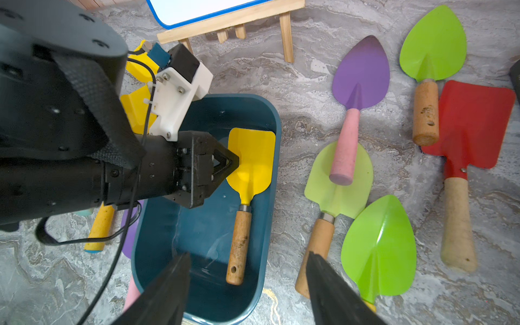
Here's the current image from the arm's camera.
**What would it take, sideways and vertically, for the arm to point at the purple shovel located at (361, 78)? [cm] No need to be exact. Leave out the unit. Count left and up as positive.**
[-16, +7]

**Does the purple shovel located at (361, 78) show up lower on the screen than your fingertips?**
no

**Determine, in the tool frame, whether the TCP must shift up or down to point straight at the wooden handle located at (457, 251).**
down

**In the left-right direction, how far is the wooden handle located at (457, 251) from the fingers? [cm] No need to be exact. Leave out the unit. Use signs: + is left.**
-19

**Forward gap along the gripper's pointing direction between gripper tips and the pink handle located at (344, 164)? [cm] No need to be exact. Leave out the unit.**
13

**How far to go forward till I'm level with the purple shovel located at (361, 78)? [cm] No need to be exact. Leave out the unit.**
23

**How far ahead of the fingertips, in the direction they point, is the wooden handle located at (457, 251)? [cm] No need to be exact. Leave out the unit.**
5

